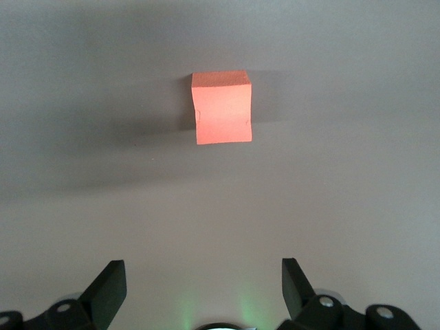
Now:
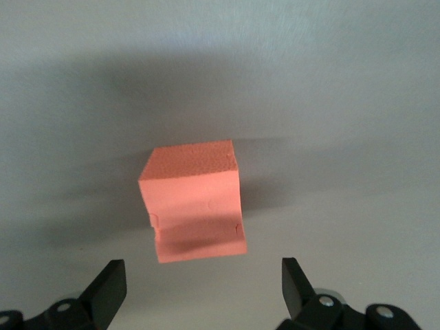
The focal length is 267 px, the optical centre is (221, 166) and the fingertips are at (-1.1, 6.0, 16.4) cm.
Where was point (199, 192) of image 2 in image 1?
[227, 97]
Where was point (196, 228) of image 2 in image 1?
[222, 121]
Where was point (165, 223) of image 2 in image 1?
[204, 117]
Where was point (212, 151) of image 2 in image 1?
[233, 75]
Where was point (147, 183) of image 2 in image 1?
[196, 89]
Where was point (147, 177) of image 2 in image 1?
[196, 86]
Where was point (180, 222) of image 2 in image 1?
[213, 117]
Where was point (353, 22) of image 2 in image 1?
out of view
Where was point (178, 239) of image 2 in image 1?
[210, 128]
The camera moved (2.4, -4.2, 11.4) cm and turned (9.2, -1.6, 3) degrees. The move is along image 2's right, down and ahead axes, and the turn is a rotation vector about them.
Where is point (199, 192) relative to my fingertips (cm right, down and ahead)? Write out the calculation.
In image 1: (227, 97)
Lens distortion: small
Without the rotation = (227, 97) rotated by (-9.2, 1.6, -3) degrees = (232, 141)
Shift in y = 141 - 192 = -51 px
Pixels from centre = 141 - 166 = -25 px
Depth = (focal length * move down - pixels from centre * move ahead) / shift = (267 * (-4.2) - (-25) * 11.4) / (-51) = (-1121.4 - (-285)) / (-51) = -836.4 / (-51) = 16.4 cm
Right of the camera = (x - centre x) * depth / focal length = (199 - 221) * 16.4 / 267 = -1.4 cm
Down from the camera = (y - centre y) * depth / focal length = (192 - 166) * 16.4 / 267 = 1.6 cm
From the fingertips = (right, down, depth) - fingertips = (-1.4, 1.6, 16.4) - (-1.1, 6.0, 16.4) = (-0.3, -4.4, 0.0) cm
Between the fingers? no
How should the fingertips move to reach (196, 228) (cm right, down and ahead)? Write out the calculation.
In image 1: (222, 121)
Lens distortion: small
Without the rotation = (222, 121) rotated by (-9.2, 1.6, -3) degrees = (228, 164)
Shift in y = 164 - 228 = -64 px
Pixels from centre = 164 - 166 = -2 px
Depth = (focal length * move down - pixels from centre * move ahead) / shift = (267 * (-4.2) - (-2) * 11.4) / (-64) = (-1121.4 - (-22.8)) / (-64) = -1098.6 / (-64) = 17.2 cm
Right of the camera = (x - centre x) * depth / focal length = (196 - 221) * 17.2 / 267 = -1.6 cm
Down from the camera = (y - centre y) * depth / focal length = (228 - 166) * 17.2 / 267 = 4.0 cm
From the fingertips = (right, down, depth) - fingertips = (-1.6, 4.0, 17.2) - (-1.1, 6.0, 16.4) = (-0.5, -2.0, 0.8) cm
Between the fingers? no
